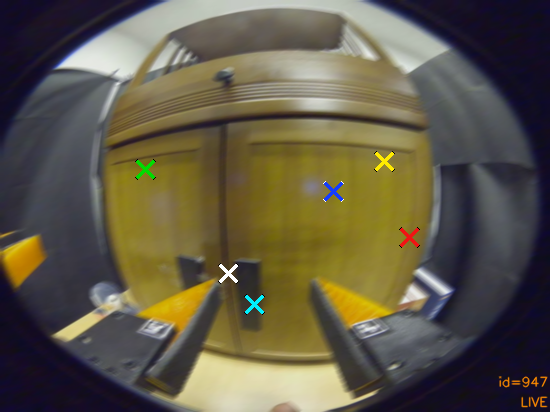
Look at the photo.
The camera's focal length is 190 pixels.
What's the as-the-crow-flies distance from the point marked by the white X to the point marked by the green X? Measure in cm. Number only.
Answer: 22.9
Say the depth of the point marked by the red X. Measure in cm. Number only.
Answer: 19.5
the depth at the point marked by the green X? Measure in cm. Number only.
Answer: 24.0
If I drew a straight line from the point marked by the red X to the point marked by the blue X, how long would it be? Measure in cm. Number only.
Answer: 13.1
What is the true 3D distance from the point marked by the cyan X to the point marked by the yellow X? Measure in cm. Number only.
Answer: 27.0
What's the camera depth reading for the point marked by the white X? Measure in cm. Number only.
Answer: 24.1
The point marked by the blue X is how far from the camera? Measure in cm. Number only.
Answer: 20.6
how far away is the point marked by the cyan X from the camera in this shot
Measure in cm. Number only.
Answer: 21.7
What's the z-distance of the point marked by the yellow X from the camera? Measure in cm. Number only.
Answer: 19.0
